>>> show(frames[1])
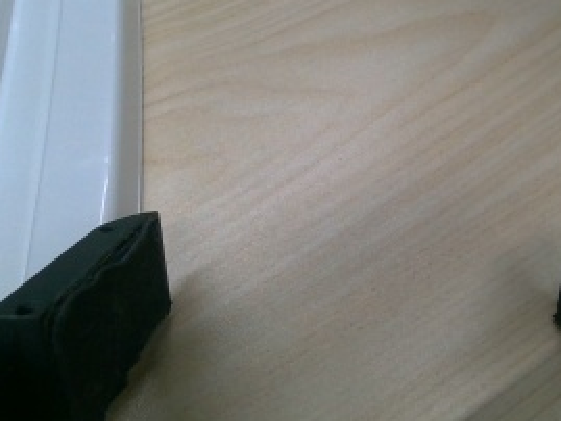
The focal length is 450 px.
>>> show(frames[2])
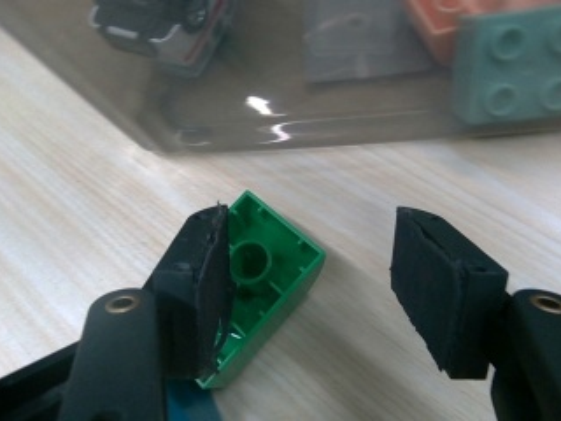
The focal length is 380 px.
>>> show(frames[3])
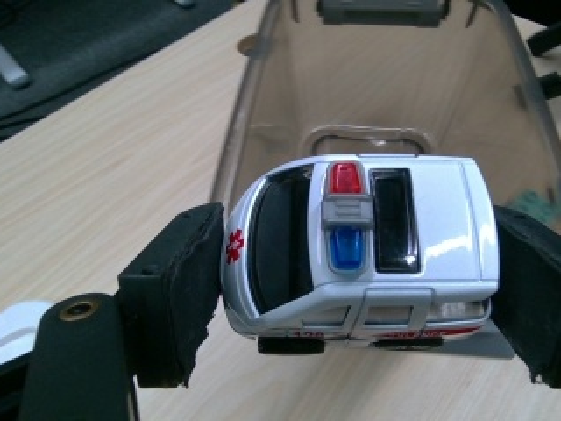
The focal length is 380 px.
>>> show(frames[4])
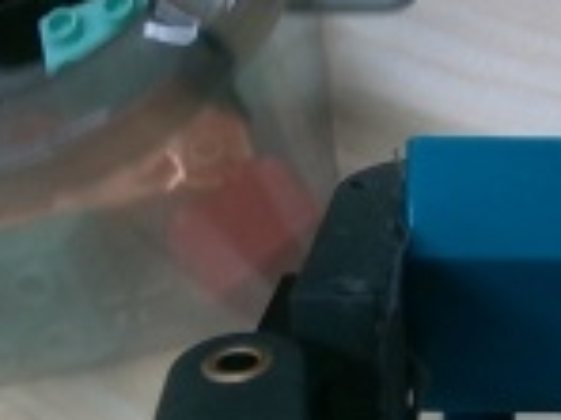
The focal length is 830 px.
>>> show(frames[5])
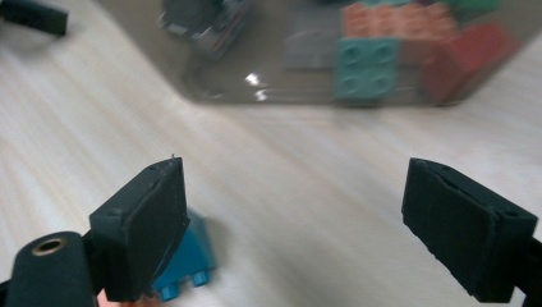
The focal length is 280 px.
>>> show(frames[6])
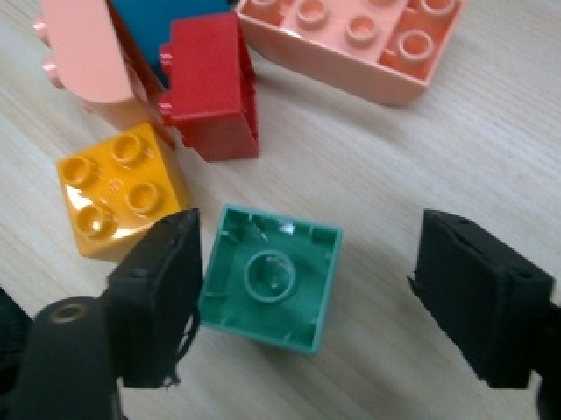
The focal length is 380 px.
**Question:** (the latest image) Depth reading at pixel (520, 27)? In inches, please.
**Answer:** I'd say 5.1 in.

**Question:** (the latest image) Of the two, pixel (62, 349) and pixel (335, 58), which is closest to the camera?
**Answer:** I'd say pixel (62, 349).

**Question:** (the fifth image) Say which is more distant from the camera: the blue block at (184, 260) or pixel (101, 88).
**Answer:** pixel (101, 88)

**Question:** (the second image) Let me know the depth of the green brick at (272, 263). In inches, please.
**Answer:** Its depth is about 3.6 in.

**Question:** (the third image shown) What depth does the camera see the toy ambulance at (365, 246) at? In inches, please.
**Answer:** It's roughly 2.9 in from the lens.

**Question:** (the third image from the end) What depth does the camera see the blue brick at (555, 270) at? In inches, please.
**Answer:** 3.2 in.

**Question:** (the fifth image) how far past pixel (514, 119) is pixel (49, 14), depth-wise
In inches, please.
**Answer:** Pixel (49, 14) sits 2.8 in further back.

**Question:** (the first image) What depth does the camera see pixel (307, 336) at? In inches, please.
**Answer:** About 4.0 in.

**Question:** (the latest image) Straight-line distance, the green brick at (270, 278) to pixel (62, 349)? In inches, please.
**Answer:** My estimate is 2.1 in.

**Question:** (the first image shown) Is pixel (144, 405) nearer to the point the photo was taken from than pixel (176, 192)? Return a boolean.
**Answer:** true

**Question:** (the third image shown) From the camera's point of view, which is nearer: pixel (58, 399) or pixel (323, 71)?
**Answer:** Pixel (58, 399), by the look of it.

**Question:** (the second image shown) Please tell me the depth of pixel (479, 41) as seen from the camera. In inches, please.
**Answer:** Close to 4.4 in.

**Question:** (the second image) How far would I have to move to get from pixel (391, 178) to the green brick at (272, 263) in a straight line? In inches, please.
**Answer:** Estimated: 2.6 in.

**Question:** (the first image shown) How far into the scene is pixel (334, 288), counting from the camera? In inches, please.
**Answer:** The depth is 4.2 in.

